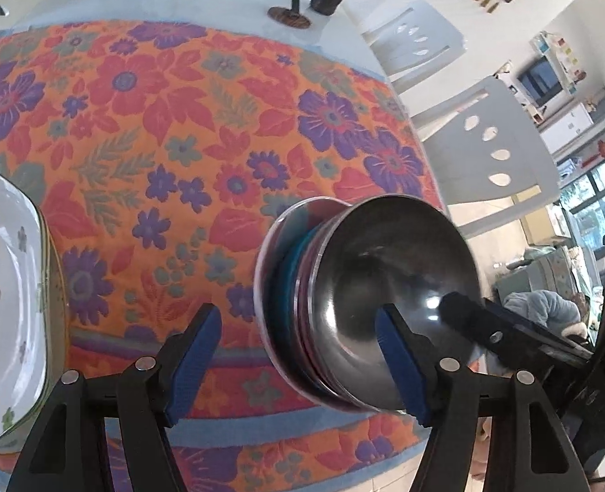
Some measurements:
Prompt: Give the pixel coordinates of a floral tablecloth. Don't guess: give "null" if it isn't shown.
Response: [190, 122]

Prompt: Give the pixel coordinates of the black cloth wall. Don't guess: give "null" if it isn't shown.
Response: null

